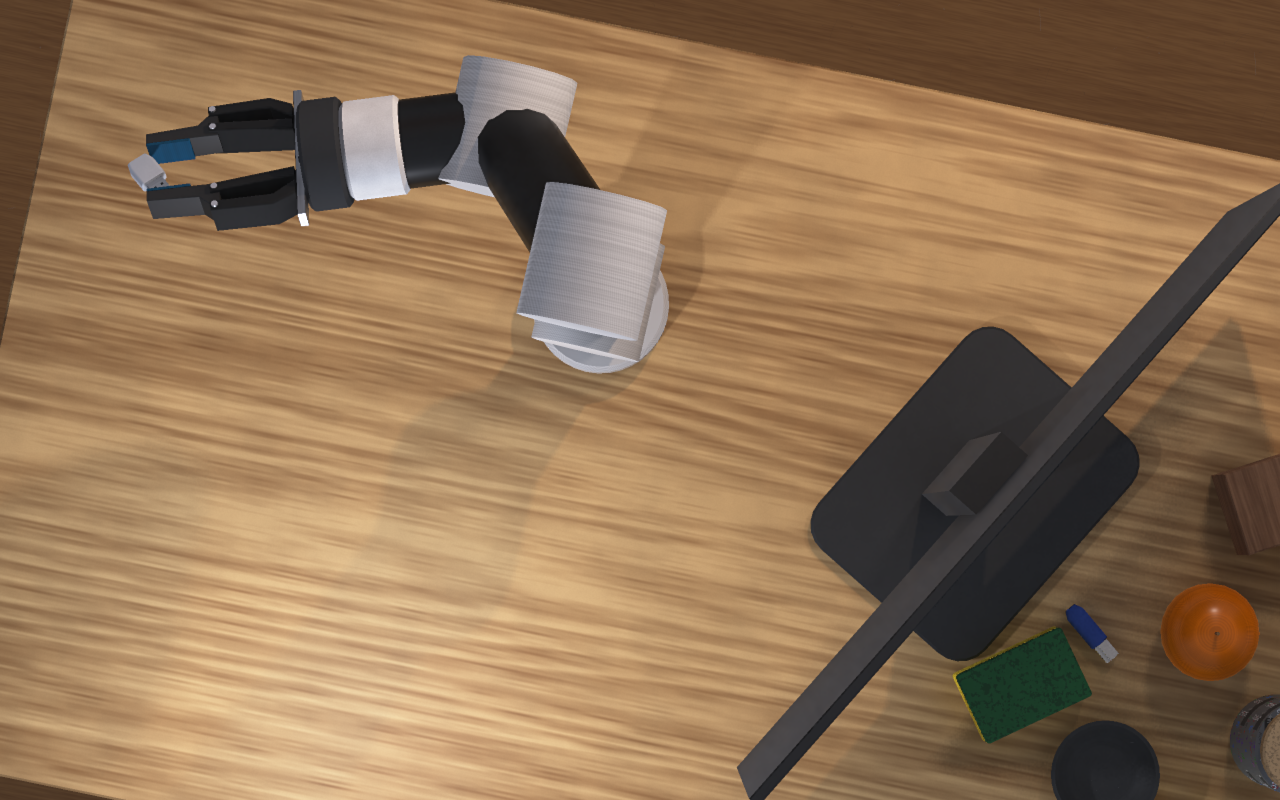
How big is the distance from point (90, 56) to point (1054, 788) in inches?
36.51

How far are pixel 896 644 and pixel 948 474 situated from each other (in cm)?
35.1

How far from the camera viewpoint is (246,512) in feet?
9.915

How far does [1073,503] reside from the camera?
3.012m

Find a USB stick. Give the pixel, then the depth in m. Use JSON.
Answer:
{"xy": [147, 172], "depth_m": 2.689}

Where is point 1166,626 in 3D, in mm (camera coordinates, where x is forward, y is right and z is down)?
(2973, 397, 171)

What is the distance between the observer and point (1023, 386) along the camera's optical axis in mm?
3015

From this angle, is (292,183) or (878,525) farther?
(878,525)

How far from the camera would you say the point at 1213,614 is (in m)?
2.953

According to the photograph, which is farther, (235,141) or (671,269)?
(671,269)

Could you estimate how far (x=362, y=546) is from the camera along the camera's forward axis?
9.912ft

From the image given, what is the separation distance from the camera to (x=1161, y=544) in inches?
118.92

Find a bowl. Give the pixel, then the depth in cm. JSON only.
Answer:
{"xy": [1105, 764], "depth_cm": 301.1}

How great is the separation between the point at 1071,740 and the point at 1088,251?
375mm

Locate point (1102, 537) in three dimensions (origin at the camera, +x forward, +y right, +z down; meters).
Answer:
(3.021, 0.355, 0.105)

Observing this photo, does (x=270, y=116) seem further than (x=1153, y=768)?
No

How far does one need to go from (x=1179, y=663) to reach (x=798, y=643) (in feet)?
0.950

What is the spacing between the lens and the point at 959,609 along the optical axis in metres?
3.009

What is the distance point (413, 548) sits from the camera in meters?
3.021
